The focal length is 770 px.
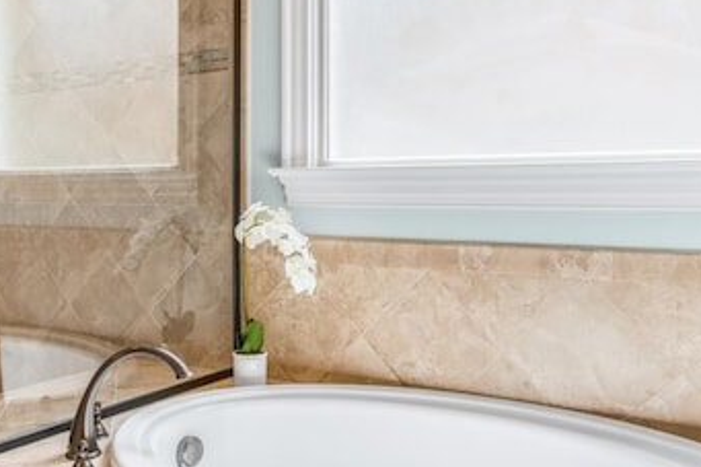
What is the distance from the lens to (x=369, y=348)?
2.07 metres

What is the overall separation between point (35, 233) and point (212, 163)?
1.98 feet

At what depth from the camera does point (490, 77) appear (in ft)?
6.30

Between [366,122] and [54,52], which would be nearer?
[54,52]

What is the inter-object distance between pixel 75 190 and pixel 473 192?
0.96 meters

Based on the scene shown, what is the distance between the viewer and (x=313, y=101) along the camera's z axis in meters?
2.11

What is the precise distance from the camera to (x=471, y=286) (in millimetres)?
1929

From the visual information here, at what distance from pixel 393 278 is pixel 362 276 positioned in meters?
0.09

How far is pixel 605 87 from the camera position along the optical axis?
181 centimetres

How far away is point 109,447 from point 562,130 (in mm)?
1233

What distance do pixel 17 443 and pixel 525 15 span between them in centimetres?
150

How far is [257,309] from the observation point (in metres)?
2.23

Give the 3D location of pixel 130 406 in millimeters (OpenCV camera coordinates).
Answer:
(-537, 418, 1853)

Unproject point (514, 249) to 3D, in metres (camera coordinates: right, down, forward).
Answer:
(0.39, 0.04, 1.88)

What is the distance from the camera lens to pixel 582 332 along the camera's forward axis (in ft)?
5.96

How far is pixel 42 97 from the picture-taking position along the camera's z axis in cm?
165

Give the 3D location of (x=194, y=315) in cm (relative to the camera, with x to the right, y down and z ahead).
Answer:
(-44, 23, 212)

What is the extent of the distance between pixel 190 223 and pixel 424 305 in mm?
668

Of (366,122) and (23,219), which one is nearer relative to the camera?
(23,219)

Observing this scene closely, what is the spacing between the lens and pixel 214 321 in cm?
219

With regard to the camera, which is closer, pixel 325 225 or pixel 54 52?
pixel 54 52
